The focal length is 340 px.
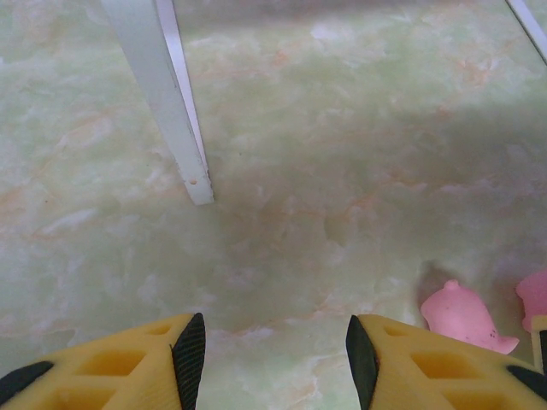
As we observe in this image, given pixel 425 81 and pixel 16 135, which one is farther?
pixel 425 81

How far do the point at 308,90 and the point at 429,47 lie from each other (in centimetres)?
10.7

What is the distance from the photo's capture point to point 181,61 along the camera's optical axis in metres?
0.234

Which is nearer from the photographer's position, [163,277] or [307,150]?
[163,277]

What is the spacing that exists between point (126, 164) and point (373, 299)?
0.552ft

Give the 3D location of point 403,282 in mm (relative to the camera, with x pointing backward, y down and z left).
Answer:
(-193, 45, -75)

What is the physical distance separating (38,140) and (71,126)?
0.068 feet

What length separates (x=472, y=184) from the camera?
0.218 m

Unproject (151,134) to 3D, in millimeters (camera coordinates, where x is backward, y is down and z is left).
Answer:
(-215, -45, 78)

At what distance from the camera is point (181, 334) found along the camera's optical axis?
76 mm

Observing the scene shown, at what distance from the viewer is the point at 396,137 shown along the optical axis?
227 mm

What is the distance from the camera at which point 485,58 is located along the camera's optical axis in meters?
0.257

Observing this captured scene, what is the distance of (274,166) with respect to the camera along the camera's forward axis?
21.3cm

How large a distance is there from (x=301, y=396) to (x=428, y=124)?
0.626 feet

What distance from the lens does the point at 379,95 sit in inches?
9.37

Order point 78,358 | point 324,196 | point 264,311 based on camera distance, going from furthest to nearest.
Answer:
point 324,196, point 264,311, point 78,358

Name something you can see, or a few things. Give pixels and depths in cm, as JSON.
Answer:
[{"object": "pig", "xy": [465, 315], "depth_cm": 16.4}, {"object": "shelf leg", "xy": [167, 102], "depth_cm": 11.4}]

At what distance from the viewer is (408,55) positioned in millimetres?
253
